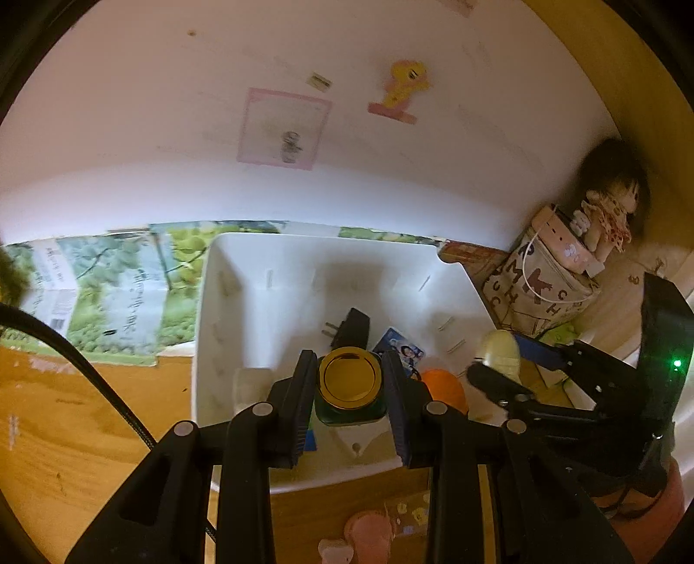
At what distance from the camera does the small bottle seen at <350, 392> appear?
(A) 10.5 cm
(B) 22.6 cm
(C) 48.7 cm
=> A
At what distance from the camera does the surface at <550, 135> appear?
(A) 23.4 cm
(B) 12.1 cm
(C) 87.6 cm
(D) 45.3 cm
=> A
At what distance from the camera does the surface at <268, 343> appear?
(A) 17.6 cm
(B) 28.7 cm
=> B
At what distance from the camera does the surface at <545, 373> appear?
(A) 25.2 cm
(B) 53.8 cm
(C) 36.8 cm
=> C
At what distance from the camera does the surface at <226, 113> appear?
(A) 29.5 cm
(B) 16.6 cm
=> B
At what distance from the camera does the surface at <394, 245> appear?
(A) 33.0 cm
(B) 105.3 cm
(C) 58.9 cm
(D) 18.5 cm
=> A
